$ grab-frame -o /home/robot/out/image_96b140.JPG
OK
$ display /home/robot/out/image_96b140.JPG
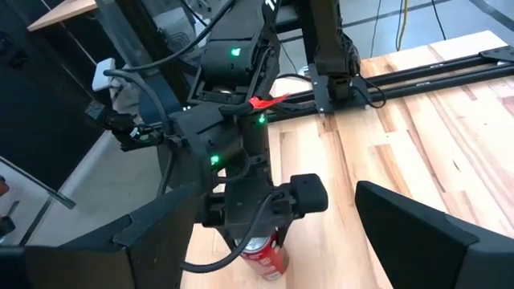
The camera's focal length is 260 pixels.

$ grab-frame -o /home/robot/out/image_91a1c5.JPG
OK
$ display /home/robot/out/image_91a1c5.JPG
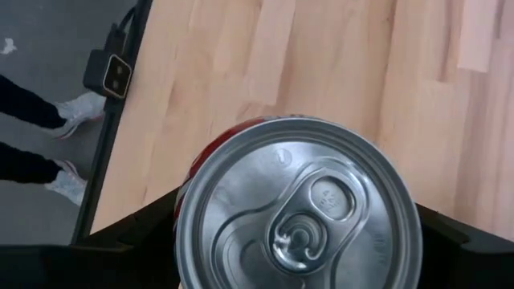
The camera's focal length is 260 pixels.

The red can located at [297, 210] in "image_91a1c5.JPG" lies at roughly seven centimetres from the camera.
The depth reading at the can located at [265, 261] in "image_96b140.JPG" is thirty-seven centimetres.
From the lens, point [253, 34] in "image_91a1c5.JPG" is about thirty-five centimetres away.
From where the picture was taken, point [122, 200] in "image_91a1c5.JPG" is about thirty-three centimetres away.
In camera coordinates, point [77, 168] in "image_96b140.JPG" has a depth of two hundred twenty-seven centimetres.
